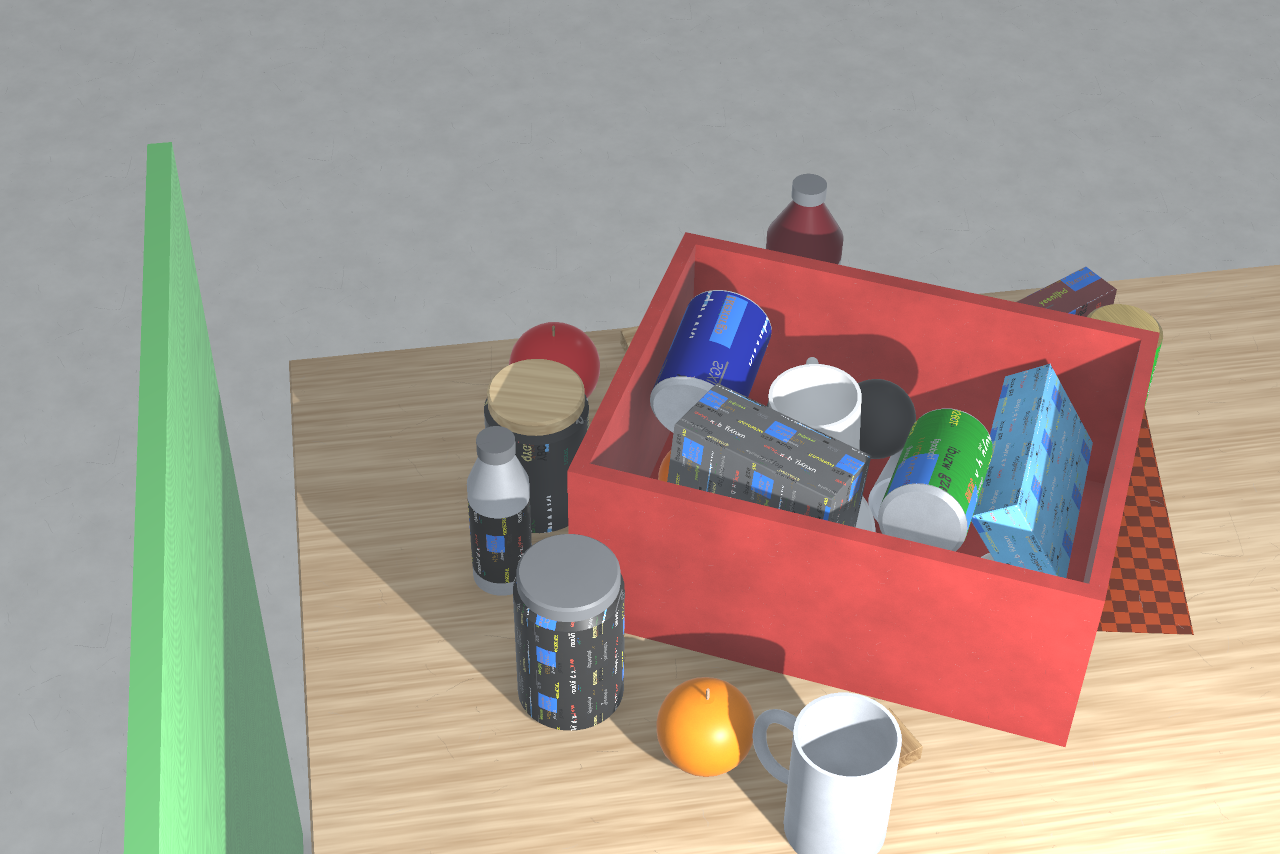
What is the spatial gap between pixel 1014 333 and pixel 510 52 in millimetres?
2061

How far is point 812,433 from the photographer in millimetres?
1496

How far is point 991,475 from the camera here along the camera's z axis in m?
1.525

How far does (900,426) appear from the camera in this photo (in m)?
1.607

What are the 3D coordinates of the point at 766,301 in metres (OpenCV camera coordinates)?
(0.108, -0.107, 1.675)

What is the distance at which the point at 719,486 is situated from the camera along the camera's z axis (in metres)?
1.500

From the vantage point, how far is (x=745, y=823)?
56.86 inches

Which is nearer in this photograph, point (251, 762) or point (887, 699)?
point (887, 699)

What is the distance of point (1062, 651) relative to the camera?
1426mm

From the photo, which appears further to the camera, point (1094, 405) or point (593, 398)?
point (593, 398)

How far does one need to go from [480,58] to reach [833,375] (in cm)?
207.6

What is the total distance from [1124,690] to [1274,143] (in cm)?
205.6

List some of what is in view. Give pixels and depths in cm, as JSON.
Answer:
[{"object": "bottle", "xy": [498, 511], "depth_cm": 152.9}]

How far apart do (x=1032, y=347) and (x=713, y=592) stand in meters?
0.348

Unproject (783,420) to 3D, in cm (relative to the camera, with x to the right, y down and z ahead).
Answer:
(11.0, -0.5, 150.4)

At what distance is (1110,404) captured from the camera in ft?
5.354

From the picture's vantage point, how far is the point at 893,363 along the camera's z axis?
1677mm

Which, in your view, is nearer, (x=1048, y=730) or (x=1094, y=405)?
(x=1048, y=730)
